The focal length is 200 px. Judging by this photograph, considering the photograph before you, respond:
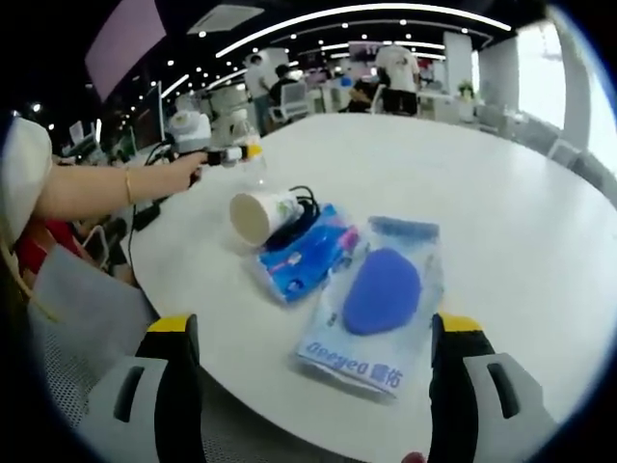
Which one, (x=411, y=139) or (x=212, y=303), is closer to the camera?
(x=212, y=303)

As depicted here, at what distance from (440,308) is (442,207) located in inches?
7.60

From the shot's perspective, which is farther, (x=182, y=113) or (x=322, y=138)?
(x=322, y=138)

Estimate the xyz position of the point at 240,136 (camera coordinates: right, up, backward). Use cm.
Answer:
(-15.2, 19.3, -38.3)

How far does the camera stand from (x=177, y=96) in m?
3.667

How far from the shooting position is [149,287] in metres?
0.255

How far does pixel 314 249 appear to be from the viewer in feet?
0.827

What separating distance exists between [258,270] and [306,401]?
17.5 cm

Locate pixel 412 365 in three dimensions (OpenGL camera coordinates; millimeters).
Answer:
(89, -123, -137)

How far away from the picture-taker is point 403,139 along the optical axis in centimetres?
58.1

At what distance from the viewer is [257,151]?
39.4 centimetres

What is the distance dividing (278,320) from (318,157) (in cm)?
43.9

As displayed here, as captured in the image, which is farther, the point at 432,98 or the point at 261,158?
the point at 432,98

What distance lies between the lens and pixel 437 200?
318 mm

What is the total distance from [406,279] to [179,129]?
0.381 meters

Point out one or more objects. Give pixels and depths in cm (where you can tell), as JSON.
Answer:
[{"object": "white paper cup", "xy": [258, 214], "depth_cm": 24.4}, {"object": "blue toothbrush pack", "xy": [307, 256], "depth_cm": 24.9}, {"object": "black cable", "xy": [307, 204]}]

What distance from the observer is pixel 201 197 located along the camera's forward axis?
18.47 inches

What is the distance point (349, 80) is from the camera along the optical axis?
3808 mm
